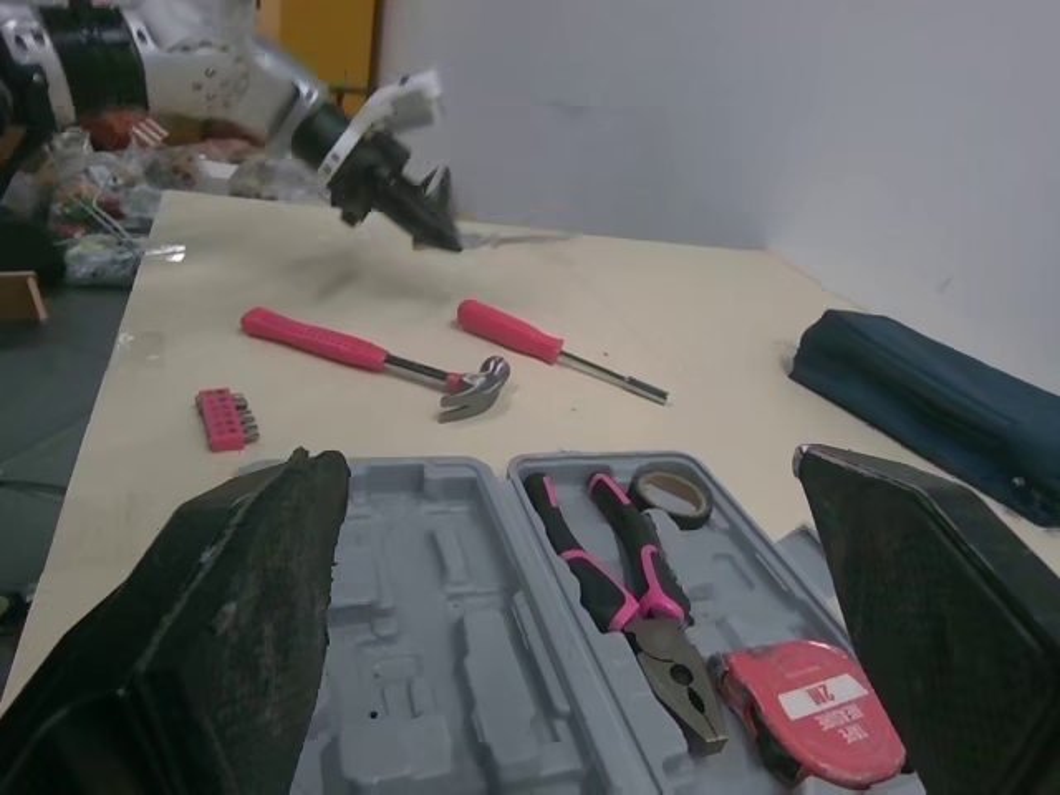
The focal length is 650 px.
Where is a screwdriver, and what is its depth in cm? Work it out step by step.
Pixel: (491, 323)
Edges: (457, 309), (666, 397)
Size in the image = √((666 - 457)² + (397 - 309)²) = 227 px
Physical size ≈ 17.1 cm
Distance = focal length × physical size / size in the image = 650 × 17.1 / 227 = 49.0 cm
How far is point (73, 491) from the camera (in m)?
0.285
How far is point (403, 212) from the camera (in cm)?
48.3
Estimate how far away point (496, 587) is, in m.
0.269
